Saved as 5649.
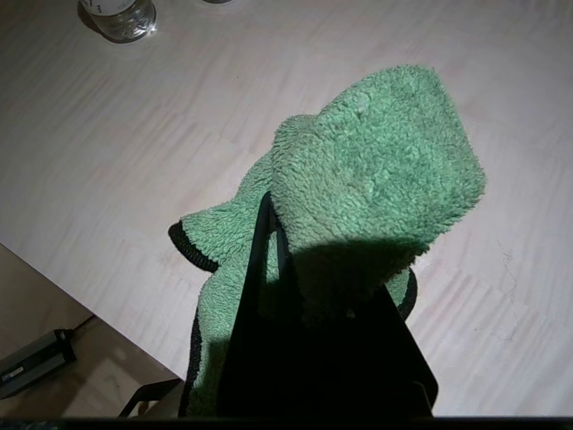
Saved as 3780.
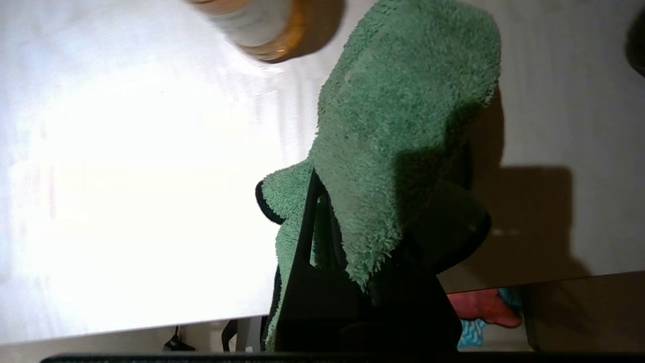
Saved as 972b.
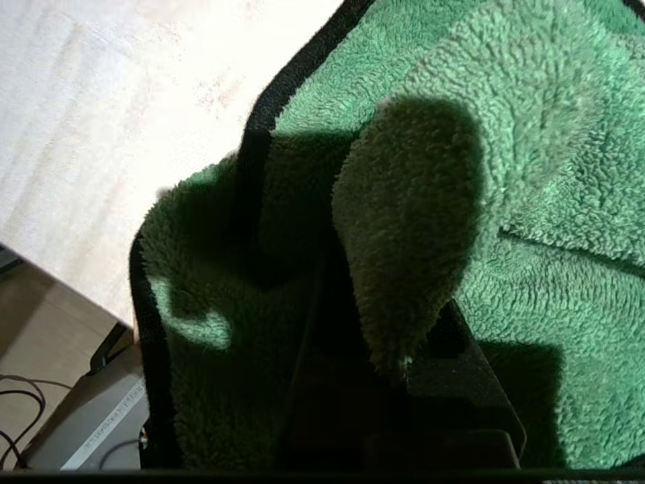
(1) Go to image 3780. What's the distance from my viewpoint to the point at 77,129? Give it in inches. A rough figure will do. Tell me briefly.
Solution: The camera is 14 inches from the point at 77,129.
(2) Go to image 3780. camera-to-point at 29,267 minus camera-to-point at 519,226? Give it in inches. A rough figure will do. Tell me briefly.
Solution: Looks like 5 inches.
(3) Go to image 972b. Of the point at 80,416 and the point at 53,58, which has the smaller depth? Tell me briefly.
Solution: The point at 53,58, by the look of it.
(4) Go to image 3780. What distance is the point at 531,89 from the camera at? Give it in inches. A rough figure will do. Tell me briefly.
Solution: Its depth is about 10 inches.
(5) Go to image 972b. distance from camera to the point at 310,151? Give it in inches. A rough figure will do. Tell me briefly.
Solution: 5 inches from the camera.
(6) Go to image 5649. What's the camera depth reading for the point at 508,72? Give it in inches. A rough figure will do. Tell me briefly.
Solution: 15 inches from the camera.
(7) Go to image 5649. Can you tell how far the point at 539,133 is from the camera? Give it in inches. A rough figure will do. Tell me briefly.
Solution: It's 14 inches away.
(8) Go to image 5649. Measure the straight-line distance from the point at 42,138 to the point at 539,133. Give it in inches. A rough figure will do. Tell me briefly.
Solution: Estimated: 19 inches.
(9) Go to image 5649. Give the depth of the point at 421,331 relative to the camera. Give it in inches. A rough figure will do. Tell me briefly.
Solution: The depth is 13 inches.
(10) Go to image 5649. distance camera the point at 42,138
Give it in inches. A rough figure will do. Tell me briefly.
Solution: I'd say 16 inches.
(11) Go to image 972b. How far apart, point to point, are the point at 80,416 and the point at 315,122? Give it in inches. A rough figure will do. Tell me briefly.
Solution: Somewhere around 29 inches.
